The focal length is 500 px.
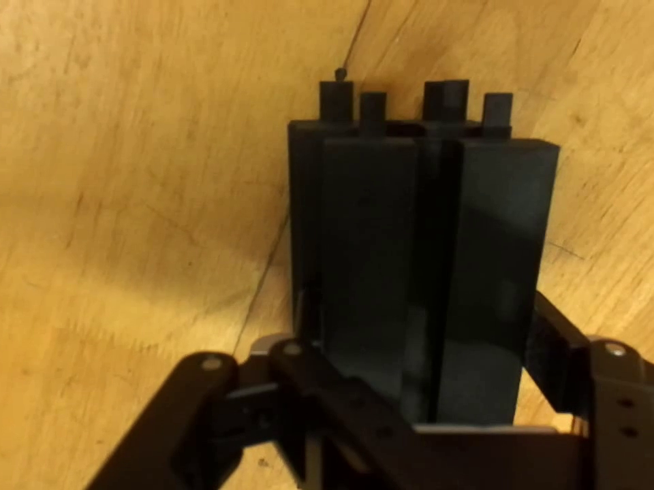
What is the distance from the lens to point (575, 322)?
220 mm

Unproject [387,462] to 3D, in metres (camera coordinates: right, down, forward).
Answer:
(0.009, 0.033, 0.076)

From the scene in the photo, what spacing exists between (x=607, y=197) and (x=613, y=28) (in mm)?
63

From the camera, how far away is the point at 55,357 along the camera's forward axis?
222 millimetres

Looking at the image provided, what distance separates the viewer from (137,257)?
0.676 ft

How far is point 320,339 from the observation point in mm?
138

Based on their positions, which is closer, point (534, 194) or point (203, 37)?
point (534, 194)

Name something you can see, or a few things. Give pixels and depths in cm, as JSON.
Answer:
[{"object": "top block", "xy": [497, 224], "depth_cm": 13.9}]

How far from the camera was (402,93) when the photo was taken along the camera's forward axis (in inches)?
7.30

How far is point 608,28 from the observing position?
0.18 m

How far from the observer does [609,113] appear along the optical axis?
189mm

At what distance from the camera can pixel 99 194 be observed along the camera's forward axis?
196 millimetres

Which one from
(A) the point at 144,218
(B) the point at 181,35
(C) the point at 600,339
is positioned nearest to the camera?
(C) the point at 600,339

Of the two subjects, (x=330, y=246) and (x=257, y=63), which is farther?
(x=257, y=63)

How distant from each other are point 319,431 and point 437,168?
81 millimetres

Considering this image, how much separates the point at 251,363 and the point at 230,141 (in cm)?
9.7

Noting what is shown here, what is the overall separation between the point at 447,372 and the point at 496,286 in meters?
0.03

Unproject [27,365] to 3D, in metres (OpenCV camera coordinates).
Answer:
(-0.133, 0.054, 0.223)
